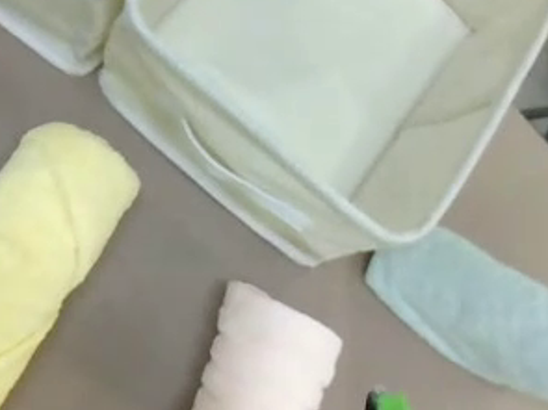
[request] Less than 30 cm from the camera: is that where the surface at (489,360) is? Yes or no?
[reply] no
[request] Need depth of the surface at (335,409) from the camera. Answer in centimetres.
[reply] 50.7 cm or so.
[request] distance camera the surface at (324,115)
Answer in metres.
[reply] About 0.528 m from the camera.
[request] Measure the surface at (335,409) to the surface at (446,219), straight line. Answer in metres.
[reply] Estimated: 0.182 m.
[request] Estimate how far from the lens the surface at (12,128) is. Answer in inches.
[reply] The camera is 17.7 in from the surface at (12,128).
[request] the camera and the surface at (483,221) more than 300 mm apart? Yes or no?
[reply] yes
